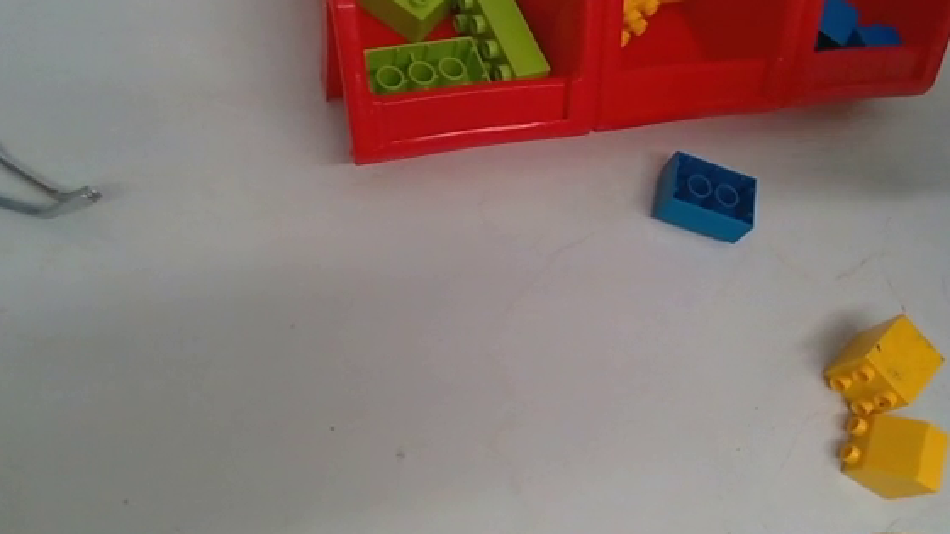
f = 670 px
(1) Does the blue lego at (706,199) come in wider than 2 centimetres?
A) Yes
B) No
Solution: A) Yes
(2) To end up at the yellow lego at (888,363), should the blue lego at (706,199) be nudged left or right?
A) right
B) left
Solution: A) right
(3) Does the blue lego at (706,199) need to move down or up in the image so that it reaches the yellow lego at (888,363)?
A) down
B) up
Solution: A) down
